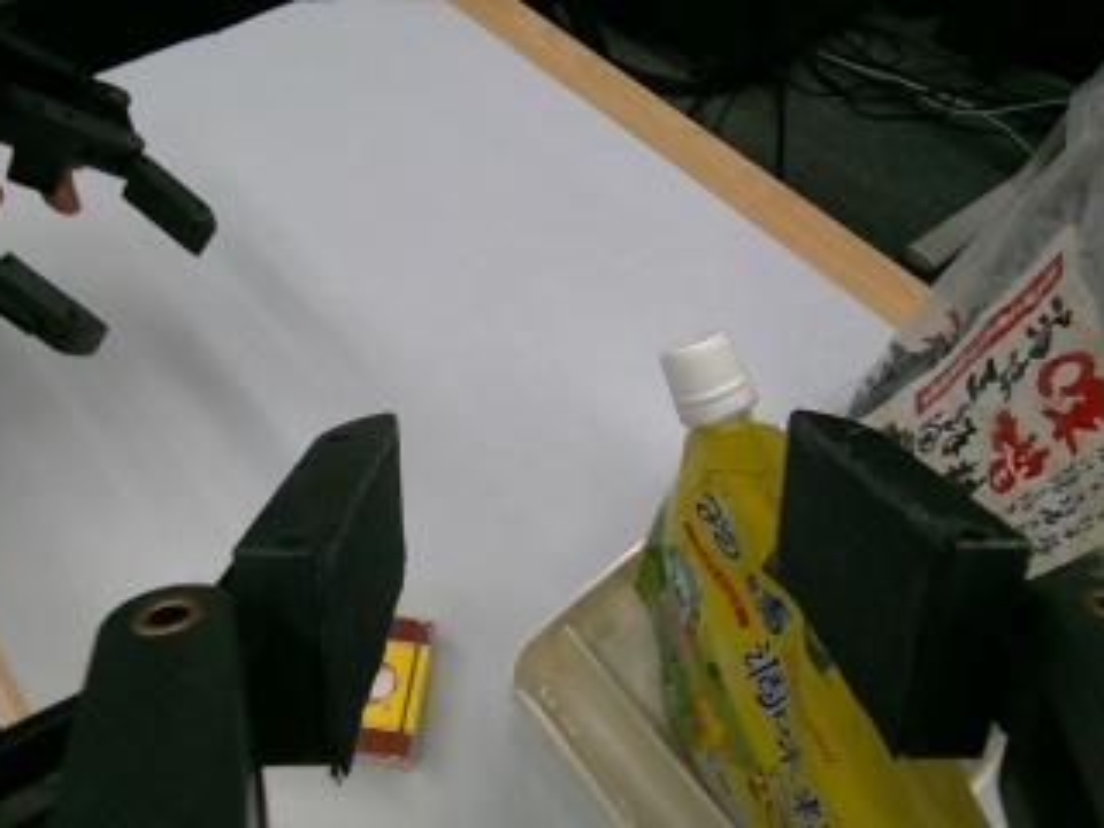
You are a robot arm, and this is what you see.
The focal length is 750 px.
Prompt: Is the white cap @ (712, 391) less broad than 4.5 centimetres? (Y/N)
Response: Y

Prompt: Relative to the photo, should the yellow packet be pushed down or up so it arrives at the white cap @ (712, 391)?
Response: up

Prompt: To be centred horizontally in the shot, must the yellow packet move to the right or to the left?
Response: left

